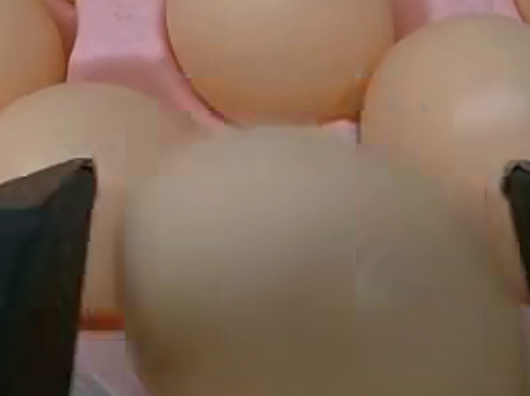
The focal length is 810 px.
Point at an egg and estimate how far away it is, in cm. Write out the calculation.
Position in the image: (327, 347)
Edges: (128, 334), (520, 334)
Apparent size = 520 − 128 = 392 px
True size ≈ 4.7 cm
Depth = focal length × true size / apparent size = 810 × 4.7 / 392 = 9.7 cm
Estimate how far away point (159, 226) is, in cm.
10.0
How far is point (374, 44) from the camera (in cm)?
13.6
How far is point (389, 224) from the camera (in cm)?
9.5
